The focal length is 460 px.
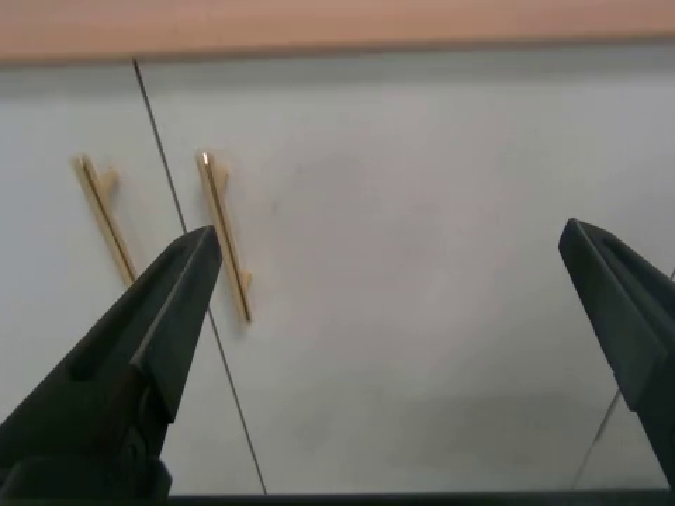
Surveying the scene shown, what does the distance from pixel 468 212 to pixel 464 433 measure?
29.7 centimetres

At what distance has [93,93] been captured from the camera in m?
0.27

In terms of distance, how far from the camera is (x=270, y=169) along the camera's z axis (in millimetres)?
298

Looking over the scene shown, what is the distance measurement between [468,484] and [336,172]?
0.48 meters

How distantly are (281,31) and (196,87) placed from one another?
6.0 centimetres

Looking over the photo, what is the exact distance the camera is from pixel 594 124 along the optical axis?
279 mm

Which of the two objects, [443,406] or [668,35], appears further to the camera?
[443,406]

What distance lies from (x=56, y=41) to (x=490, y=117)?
0.24 metres

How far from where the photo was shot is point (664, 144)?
0.29 meters

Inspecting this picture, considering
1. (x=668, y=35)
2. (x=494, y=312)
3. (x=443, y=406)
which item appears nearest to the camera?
(x=668, y=35)

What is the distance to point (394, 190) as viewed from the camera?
0.31 meters

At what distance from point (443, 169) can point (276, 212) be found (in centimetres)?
11.6

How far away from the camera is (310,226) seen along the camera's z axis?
0.33 metres

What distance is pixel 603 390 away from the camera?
455 millimetres

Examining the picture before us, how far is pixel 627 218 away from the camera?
32.3 cm

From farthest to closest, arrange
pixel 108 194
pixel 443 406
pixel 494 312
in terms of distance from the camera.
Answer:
pixel 443 406
pixel 494 312
pixel 108 194

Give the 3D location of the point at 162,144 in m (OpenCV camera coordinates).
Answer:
(-0.107, -0.067, 0.286)

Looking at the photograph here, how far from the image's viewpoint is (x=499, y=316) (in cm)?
38.5

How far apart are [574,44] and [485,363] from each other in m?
0.28

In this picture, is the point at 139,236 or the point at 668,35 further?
the point at 139,236

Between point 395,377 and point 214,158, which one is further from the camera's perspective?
point 395,377

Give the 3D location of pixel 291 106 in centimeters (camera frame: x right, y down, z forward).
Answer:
(-2.7, -8.6, 27.2)

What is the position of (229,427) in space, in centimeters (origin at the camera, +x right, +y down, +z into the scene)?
(-11.4, 18.6, 49.0)
